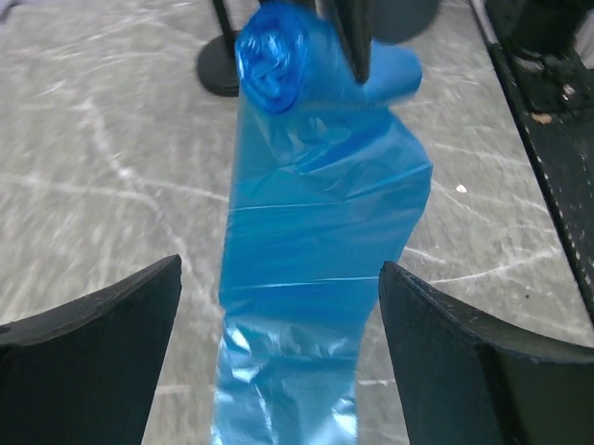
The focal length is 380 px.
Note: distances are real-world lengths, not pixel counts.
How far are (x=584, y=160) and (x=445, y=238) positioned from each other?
16.4 centimetres

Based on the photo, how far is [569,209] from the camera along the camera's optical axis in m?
0.347

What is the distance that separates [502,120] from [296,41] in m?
0.379

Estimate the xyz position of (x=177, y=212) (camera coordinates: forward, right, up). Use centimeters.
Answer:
(39.5, -12.6, 1.1)

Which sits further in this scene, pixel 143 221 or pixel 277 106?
pixel 143 221

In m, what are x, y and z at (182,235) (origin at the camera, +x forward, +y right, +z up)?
(0.381, -0.116, -0.013)

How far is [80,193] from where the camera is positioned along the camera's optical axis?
1.382ft

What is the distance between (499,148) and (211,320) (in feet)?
1.095

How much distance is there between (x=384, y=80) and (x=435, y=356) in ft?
0.374

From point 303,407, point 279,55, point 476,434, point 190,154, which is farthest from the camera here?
point 190,154

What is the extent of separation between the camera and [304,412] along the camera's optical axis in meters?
0.292

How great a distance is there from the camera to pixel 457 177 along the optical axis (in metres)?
0.376

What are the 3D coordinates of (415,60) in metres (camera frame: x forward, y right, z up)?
(0.184, 0.058, 0.079)

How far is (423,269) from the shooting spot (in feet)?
1.107

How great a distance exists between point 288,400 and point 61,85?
507 millimetres

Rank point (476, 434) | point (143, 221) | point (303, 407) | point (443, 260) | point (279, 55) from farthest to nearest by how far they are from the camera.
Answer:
point (143, 221) > point (443, 260) > point (303, 407) > point (279, 55) > point (476, 434)

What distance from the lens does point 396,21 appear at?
1.463 feet

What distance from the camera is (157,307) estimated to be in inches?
4.97

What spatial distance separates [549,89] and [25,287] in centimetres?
58.6

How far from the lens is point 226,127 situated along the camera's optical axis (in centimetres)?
44.2

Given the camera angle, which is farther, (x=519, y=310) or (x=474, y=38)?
(x=474, y=38)

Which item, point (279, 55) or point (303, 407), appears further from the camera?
point (303, 407)

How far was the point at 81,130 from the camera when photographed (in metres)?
0.468
